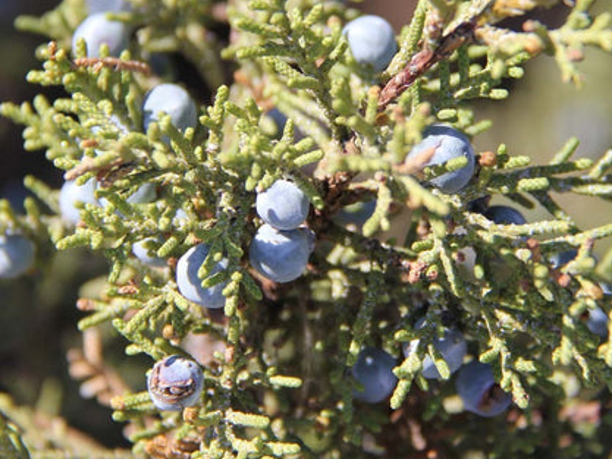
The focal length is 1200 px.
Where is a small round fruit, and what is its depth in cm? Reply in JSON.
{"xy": [443, 154], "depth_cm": 14.7}
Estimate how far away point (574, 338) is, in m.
0.156
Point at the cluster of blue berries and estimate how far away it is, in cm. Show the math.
Location: (452, 355)
Edge pixels: (352, 367), (510, 396)
Size in the image = √((510 − 352)² + (396 − 367)²) = 161 px
Physical size ≈ 2.2 cm
Distance = focal length × physical size ÷ size in the image = 1200 × 2.2 ÷ 161 = 16.4 cm
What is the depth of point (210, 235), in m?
0.147
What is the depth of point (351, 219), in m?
0.167
